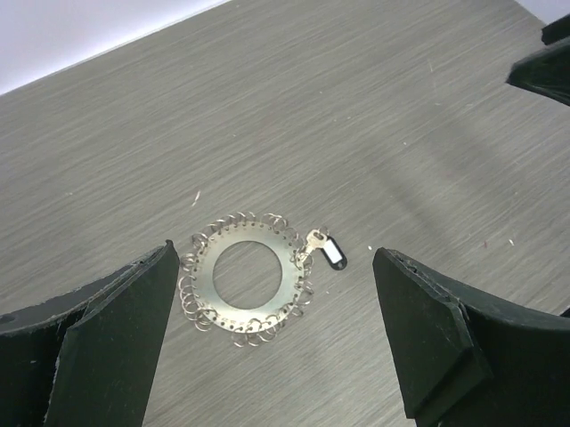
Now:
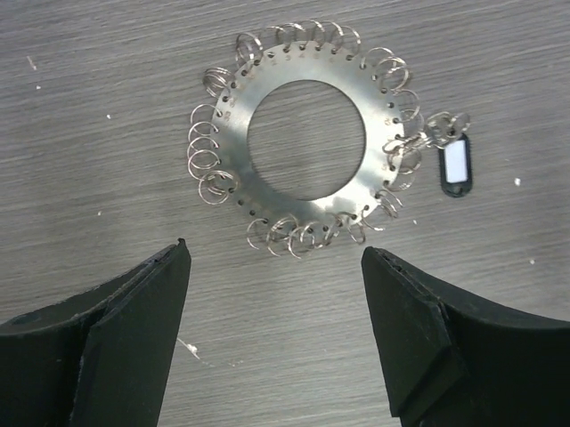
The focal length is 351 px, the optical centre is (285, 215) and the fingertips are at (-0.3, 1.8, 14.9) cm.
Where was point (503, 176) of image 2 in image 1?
[361, 248]
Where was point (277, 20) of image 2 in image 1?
[210, 221]
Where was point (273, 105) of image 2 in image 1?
[223, 262]
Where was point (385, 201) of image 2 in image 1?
[304, 287]
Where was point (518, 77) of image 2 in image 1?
[341, 200]
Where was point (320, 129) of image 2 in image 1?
[252, 265]
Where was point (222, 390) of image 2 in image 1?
out of view
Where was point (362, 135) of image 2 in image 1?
[276, 259]
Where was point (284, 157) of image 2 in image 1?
[238, 287]
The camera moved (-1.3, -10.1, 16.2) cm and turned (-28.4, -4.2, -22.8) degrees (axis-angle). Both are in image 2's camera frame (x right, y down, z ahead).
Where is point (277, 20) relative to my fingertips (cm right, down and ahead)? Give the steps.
Match in image 1: (210, 221)
Lens distortion: small, but the point shifts too little to triangulate reliably
Depth ~ 24.8 cm
Right of the camera ~ -0.6 cm
Down from the camera ~ -14.0 cm
From the fingertips = (right, down, depth) - fingertips = (-0.6, -14.0, 24.8) - (-0.3, 1.8, 14.9) = (-0.3, -15.8, 9.9) cm
Between the fingers? no
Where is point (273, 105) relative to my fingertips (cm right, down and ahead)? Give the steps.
Match in image 1: (223, 262)
Lens distortion: small
With the camera's turn undone = (223, 262) rotated by (28.4, 4.2, 22.8) degrees = (268, 62)
Shift in y = 62 - 105 = -43 px
Pixels from centre = 62 - 215 = -153 px
Depth = (focal length * move down - pixels from centre * move ahead) / shift = (351 * (-10.1) - (-153) * 16.2) / (-43) = (-3545.1 - (-2478.6)) / (-43) = -1066.5 / (-43) = 24.8 cm
Right of the camera = (x - centre x) * depth / focal length = (273 - 285) * 24.8 / 351 = -0.8 cm
Down from the camera = (y - centre y) * depth / focal length = (105 - 215) * 24.8 / 351 = -7.8 cm
From the fingertips = (right, down, depth) - fingertips = (-0.8, -7.8, 24.8) - (-0.3, 1.8, 14.9) = (-0.5, -9.6, 9.9) cm
Between the fingers? no
